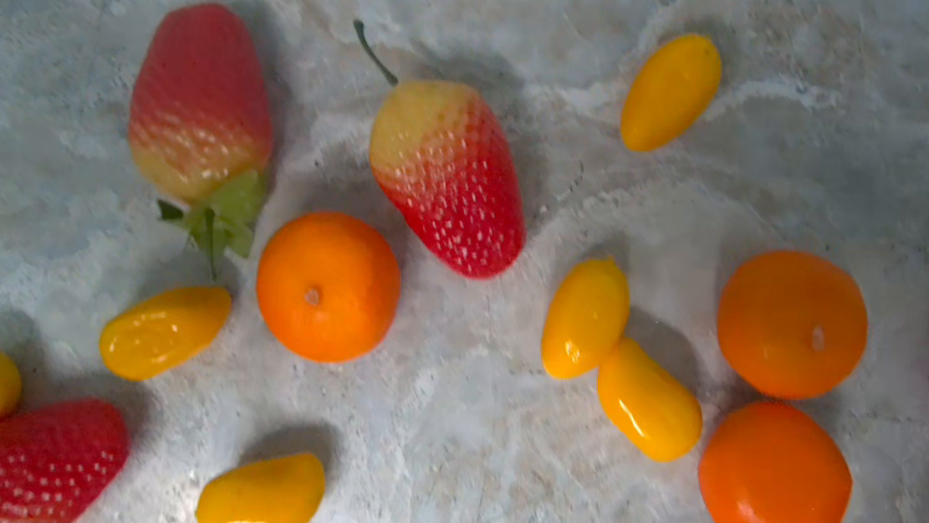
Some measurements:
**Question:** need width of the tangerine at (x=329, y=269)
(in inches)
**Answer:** 1.6in

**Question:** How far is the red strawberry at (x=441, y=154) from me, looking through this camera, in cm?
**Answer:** 16.2cm

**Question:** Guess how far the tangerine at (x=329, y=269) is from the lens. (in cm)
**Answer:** 16.2cm

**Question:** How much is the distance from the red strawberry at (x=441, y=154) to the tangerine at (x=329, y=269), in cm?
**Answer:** 4.4cm

